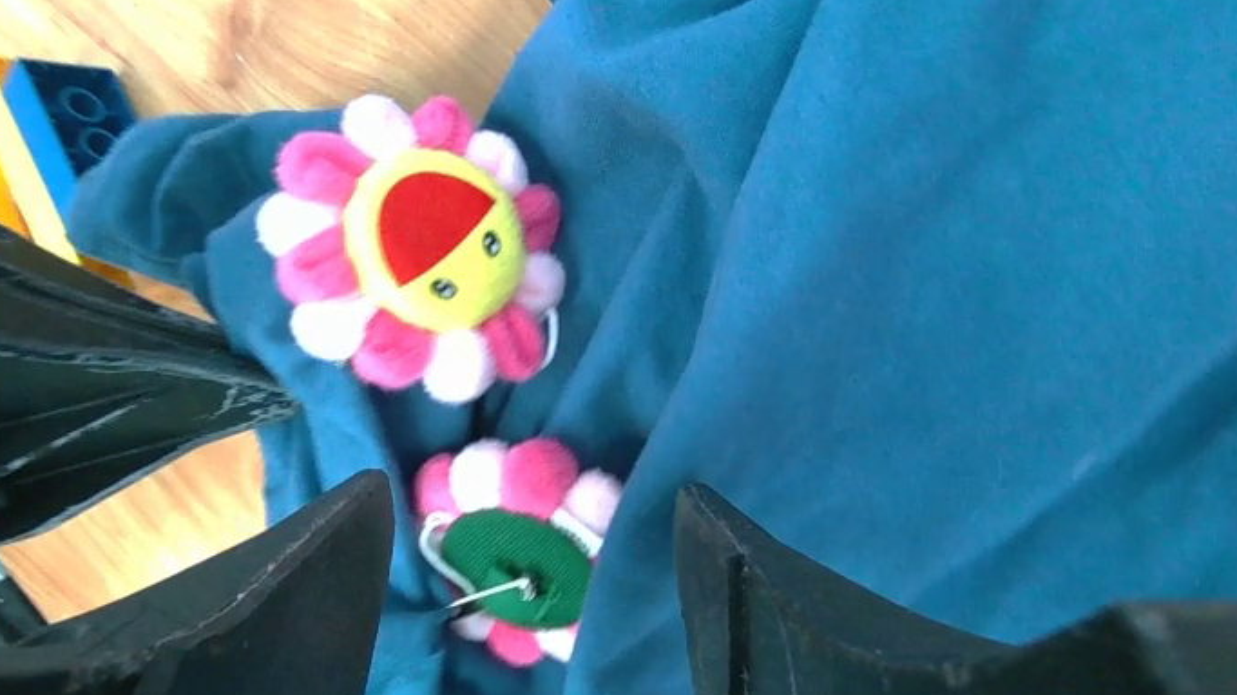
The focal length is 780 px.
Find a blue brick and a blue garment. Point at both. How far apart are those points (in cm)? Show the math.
Blue brick: at (69, 104), depth ≈ 26.7 cm
Blue garment: at (949, 189), depth ≈ 13.2 cm
Offset across the image ≈ 24.6 cm
Depth offset = 26.7 - 13.2 = 13.5 cm
Straight-line distance = √(offset across the image² + depth offset²) = √(24.6² + 13.5²) = 28.1 cm
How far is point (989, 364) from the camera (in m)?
0.14
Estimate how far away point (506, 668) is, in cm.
20.5
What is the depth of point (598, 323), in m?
0.17
